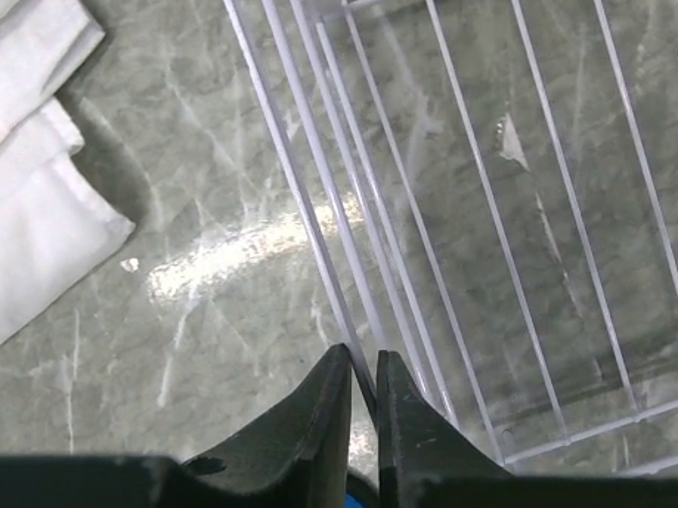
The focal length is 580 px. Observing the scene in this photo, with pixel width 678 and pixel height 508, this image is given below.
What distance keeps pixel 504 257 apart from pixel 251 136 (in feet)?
0.400

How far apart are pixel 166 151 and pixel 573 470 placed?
0.766ft

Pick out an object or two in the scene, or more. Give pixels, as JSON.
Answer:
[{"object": "rack", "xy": [349, 245]}]

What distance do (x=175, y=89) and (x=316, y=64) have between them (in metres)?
0.063

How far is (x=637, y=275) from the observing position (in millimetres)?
243

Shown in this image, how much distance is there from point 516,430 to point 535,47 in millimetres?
168

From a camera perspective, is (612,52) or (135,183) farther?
(135,183)

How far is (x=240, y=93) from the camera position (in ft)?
0.846

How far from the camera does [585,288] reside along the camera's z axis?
24.6 centimetres

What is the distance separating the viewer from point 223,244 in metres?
0.263

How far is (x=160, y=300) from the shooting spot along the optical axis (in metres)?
0.269

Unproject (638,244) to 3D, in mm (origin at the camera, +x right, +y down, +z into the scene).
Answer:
(131, -4, 242)

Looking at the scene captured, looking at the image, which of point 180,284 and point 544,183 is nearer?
point 544,183

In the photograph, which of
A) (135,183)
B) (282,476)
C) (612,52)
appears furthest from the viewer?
(135,183)

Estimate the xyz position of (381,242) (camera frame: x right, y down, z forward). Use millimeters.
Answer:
(19, -5, 255)

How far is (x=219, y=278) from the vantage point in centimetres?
26.5

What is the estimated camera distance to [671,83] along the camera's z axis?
0.236 meters

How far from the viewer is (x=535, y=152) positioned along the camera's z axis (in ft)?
0.802
